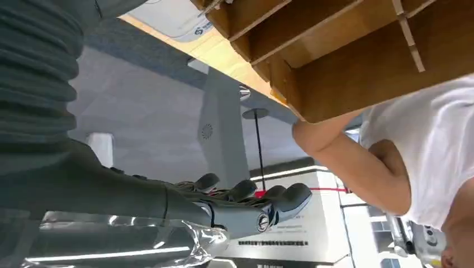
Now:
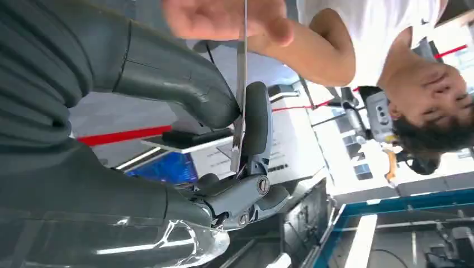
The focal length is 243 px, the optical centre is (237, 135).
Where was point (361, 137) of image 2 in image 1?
[400, 248]
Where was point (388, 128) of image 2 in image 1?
[435, 250]
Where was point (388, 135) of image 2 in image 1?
[435, 259]
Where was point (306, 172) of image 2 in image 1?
[327, 257]
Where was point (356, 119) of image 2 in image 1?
[397, 226]
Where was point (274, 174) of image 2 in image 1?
[289, 248]
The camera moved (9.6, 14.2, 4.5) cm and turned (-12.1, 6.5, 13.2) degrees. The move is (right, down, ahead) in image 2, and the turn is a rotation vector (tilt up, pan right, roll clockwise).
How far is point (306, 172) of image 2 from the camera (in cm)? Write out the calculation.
In image 1: (327, 257)
Lens distortion: small
Corrected for the turn = (327, 257) rotated by (12.1, -6.5, -13.2) degrees = (309, 178)
Shift in y = 178 − 172 = 6 px, too small to triangulate
Depth by eye ≈ 527.0 cm
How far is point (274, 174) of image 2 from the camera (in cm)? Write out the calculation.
In image 1: (289, 248)
Lens distortion: small
Corrected for the turn = (289, 248) rotated by (12.1, -6.5, -13.2) degrees = (275, 179)
Shift in y = 179 − 174 = 5 px, too small to triangulate
Depth by eye ≈ 565.2 cm
